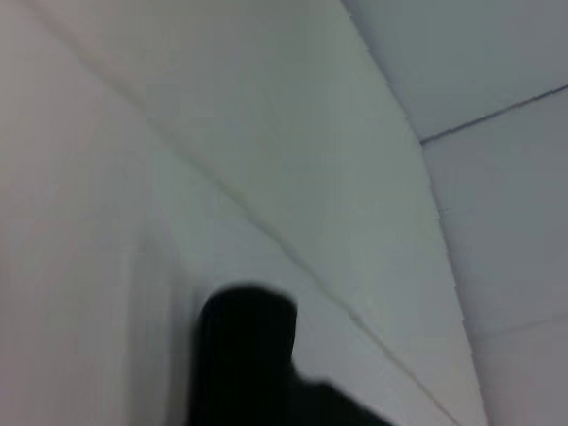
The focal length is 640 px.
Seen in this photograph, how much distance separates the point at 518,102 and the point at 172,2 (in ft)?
2.606

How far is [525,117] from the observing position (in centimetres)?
106.0

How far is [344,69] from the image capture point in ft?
2.642

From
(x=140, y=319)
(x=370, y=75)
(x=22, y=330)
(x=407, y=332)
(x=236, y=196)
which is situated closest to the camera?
(x=22, y=330)

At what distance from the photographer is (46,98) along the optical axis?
0.265 metres

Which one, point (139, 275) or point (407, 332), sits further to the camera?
point (407, 332)

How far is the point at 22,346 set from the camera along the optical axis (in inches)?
8.16

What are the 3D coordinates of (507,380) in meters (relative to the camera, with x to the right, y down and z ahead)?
(0.305, 0.229, 0.897)

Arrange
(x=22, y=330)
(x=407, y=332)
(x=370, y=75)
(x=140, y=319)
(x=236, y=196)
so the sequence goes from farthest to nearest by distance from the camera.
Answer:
(x=370, y=75)
(x=407, y=332)
(x=236, y=196)
(x=140, y=319)
(x=22, y=330)

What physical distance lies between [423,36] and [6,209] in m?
0.857

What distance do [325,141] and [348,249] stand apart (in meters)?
0.118

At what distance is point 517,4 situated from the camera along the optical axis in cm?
94.2

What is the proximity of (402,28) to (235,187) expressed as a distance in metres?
0.659

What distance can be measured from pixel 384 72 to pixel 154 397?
84.6cm

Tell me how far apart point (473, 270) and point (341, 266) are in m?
0.528

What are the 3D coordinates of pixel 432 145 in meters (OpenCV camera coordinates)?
(0.257, -0.118, 1.125)

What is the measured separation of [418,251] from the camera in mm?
811

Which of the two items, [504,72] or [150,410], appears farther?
[504,72]

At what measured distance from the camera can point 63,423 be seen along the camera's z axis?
21.2cm

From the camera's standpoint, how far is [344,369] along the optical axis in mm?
452

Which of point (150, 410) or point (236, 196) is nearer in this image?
point (150, 410)

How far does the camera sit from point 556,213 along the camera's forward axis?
0.966 m

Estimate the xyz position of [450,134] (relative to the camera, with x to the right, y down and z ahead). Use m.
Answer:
(0.286, -0.135, 1.117)
